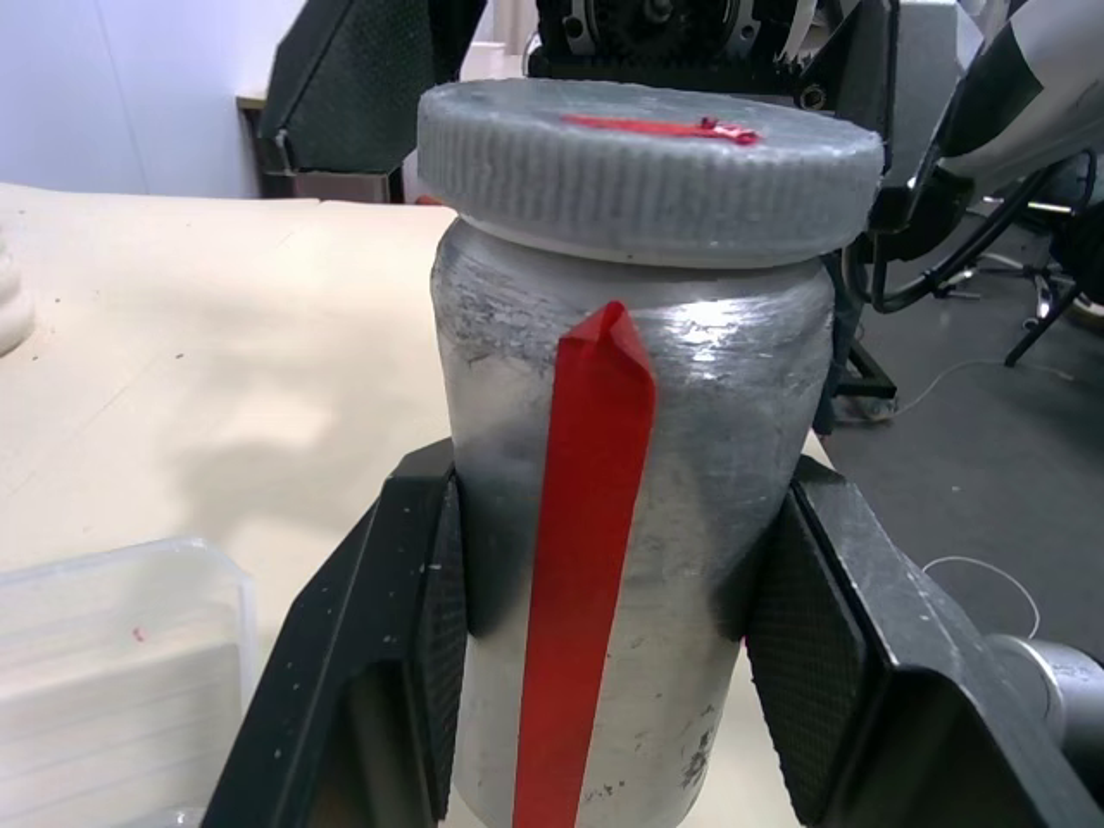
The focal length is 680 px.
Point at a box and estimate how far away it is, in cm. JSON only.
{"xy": [102, 664], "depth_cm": 24.8}
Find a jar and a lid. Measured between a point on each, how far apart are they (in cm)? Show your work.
Jar: at (620, 571), depth ≈ 7.1 cm
Lid: at (647, 166), depth ≈ 5.6 cm
Offset across the image ≈ 3.7 cm
Depth offset = 7.1 − 5.6 = 1.5 cm
Total distance = √(offset across the image² + depth offset²) = √(3.7² + 1.5²) = 4.0 cm
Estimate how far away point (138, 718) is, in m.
0.234
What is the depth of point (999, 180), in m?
0.291
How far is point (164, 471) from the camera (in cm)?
33.5
